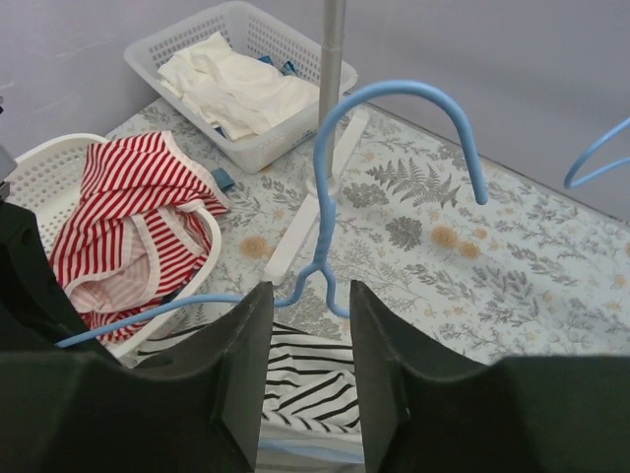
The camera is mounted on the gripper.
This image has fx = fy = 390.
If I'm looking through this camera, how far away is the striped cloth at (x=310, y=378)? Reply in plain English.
Close to 474 mm.
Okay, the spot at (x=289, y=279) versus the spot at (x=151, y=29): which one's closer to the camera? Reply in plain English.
The spot at (x=289, y=279), it seems.
